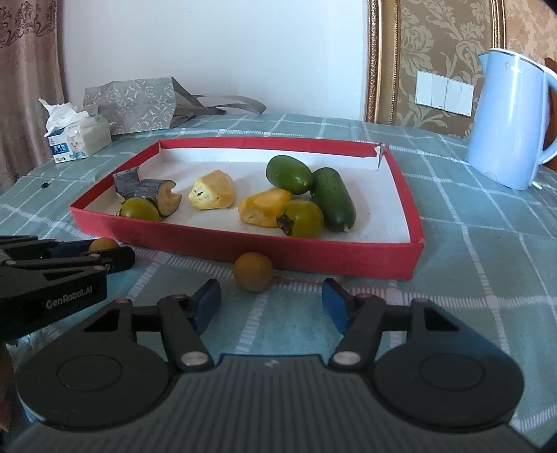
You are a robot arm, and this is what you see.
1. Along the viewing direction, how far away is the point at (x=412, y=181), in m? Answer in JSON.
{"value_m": 0.302}
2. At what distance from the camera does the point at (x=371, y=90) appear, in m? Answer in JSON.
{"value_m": 0.547}
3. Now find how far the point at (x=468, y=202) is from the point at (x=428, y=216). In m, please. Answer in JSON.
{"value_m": 0.088}
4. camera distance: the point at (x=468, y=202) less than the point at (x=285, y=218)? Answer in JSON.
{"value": false}
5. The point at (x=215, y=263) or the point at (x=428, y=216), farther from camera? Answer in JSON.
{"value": "point at (x=428, y=216)"}
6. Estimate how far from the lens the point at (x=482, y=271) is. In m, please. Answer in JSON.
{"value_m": 0.167}
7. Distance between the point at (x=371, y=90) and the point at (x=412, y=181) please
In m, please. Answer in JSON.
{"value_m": 0.370}
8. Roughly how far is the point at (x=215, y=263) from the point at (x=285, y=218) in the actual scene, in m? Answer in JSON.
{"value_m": 0.063}
